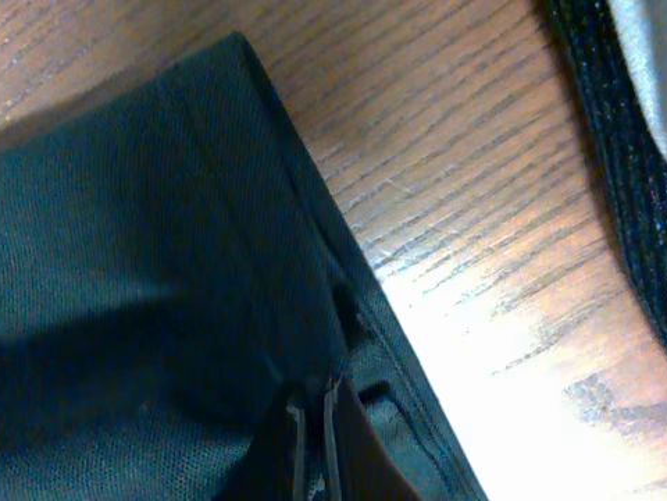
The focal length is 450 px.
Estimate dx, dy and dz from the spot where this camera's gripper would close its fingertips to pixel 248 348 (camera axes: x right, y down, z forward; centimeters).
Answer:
(-2.0, -0.6, 3.6)

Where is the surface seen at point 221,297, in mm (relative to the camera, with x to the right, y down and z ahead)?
(-32, 13, 126)

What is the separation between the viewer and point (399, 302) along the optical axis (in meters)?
0.124

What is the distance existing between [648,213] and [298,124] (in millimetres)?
81

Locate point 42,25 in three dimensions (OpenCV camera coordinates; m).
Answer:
(-0.065, -0.050, 0.096)

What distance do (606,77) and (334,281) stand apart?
0.078 meters

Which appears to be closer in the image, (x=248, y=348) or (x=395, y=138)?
(x=395, y=138)

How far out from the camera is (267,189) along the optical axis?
116 mm

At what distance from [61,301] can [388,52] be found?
0.109m

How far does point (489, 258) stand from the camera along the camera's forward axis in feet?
0.400

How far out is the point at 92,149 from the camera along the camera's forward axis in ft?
0.358

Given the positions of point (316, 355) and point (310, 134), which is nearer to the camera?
point (310, 134)

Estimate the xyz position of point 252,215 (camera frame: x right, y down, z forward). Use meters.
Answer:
(-0.021, -0.009, 0.118)

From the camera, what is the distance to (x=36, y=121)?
10.3cm

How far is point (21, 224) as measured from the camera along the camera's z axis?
0.115 metres

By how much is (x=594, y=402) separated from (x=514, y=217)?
0.067 m

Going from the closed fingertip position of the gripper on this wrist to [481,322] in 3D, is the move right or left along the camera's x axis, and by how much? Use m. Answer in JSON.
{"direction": "right", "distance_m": 0.046}

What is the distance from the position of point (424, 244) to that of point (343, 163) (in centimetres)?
3.0

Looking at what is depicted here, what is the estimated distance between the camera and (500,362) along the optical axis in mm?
133

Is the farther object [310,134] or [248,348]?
[248,348]

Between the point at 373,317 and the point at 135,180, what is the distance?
73 mm

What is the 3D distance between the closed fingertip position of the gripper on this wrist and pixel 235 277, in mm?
46

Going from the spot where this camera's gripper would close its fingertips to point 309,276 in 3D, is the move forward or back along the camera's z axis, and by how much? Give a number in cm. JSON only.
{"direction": "forward", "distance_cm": 2.8}

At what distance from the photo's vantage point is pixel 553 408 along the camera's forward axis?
139mm

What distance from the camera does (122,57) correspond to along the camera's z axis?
10.0 cm
